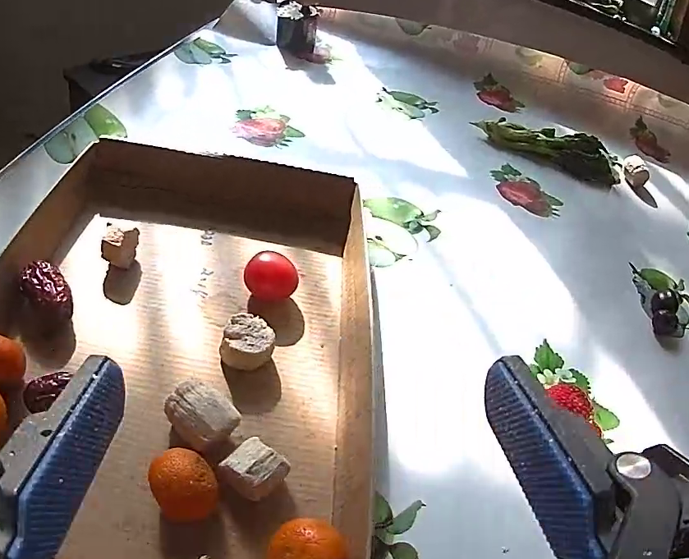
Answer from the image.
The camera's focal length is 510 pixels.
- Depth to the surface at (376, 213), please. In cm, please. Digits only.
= 39.9
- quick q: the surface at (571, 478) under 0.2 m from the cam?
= Yes.
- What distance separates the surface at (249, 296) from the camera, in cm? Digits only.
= 30.3
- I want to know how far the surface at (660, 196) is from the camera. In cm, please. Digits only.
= 54.7
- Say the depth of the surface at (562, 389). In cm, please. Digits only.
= 29.9
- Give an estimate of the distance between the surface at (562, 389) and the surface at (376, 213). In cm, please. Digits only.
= 19.7
